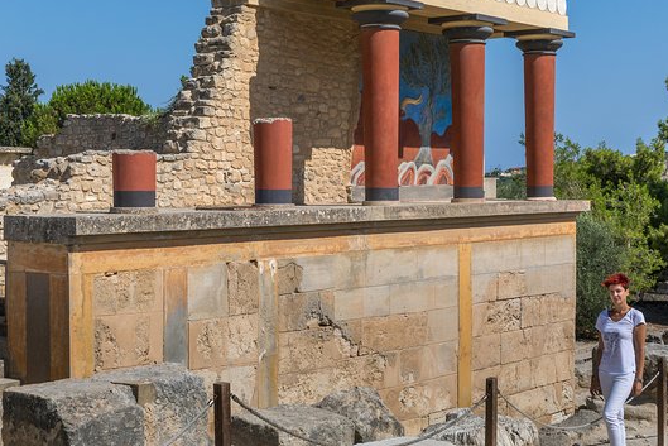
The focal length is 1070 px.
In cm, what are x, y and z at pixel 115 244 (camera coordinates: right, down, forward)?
(-180, 18, 889)

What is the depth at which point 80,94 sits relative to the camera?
114 ft

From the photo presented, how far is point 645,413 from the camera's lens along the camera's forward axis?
11.7 meters

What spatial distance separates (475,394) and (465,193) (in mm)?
2846

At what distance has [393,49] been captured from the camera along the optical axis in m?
13.4

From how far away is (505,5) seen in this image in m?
15.4

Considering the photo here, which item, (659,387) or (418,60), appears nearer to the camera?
(659,387)

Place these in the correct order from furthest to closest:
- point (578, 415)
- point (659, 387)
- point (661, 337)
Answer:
point (661, 337) > point (578, 415) > point (659, 387)

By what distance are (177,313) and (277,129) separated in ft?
7.43

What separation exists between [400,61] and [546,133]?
2457mm

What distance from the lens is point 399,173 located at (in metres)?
16.4

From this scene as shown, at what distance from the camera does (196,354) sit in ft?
31.4

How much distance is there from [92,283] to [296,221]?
2.45 m

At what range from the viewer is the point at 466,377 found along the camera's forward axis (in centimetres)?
1304

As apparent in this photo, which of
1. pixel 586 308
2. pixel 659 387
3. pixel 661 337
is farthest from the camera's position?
pixel 586 308

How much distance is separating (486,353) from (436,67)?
5.55 m

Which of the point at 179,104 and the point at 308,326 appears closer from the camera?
the point at 308,326

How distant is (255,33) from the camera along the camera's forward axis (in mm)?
14388

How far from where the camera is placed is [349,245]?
11.3 meters

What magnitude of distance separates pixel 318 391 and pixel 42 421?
4.22 m

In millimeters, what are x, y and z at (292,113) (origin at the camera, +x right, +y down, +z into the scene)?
(-582, -1535, 14998)

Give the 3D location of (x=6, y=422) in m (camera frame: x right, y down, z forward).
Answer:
(-2.22, 1.35, 7.36)
